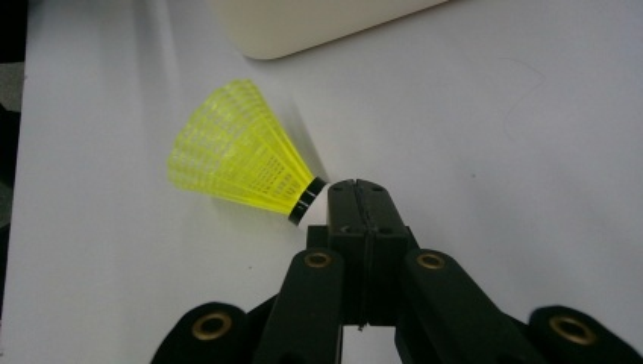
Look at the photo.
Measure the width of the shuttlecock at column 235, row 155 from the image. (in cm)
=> Somewhere near 5.9 centimetres.
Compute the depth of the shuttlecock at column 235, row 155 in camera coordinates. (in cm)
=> The camera is 15.3 centimetres from the shuttlecock at column 235, row 155.
